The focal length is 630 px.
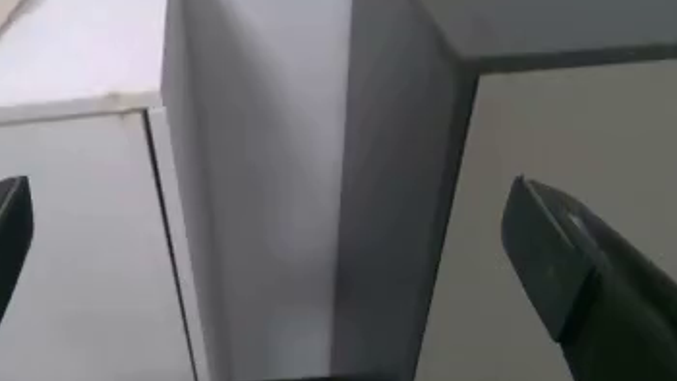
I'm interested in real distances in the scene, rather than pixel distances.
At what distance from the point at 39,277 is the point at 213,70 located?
0.30 meters

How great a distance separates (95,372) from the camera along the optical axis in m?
0.58

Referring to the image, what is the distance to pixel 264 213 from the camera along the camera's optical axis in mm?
830

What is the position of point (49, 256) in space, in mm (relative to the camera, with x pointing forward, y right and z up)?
(457, -224, -51)

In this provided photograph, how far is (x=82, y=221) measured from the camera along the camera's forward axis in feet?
1.44

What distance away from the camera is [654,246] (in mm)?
510

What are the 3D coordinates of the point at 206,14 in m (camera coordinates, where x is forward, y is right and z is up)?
(0.636, -0.136, 0.179)

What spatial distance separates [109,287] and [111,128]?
162 mm

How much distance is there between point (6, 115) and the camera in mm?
371

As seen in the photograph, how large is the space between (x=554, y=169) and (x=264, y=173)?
1.353ft

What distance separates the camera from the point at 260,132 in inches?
29.18

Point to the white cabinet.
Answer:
(8,331)

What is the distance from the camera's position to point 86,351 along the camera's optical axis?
0.56m

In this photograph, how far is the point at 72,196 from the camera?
422 millimetres
